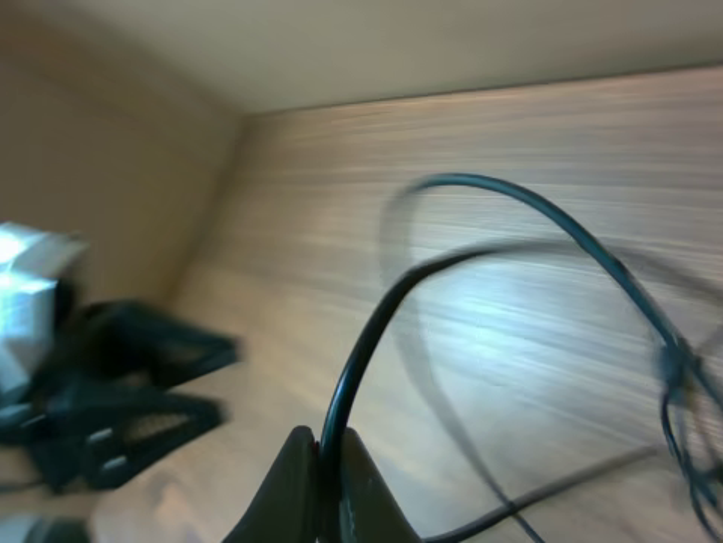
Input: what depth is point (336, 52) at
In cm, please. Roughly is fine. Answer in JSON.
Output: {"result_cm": 56}
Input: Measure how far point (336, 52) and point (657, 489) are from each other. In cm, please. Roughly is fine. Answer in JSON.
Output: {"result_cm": 51}
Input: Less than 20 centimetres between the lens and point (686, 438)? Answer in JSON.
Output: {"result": false}
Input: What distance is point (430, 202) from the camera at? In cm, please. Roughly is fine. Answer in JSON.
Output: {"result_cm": 52}
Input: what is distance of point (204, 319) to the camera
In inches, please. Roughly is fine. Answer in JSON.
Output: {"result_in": 31}
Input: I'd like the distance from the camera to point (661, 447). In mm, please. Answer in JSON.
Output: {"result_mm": 325}
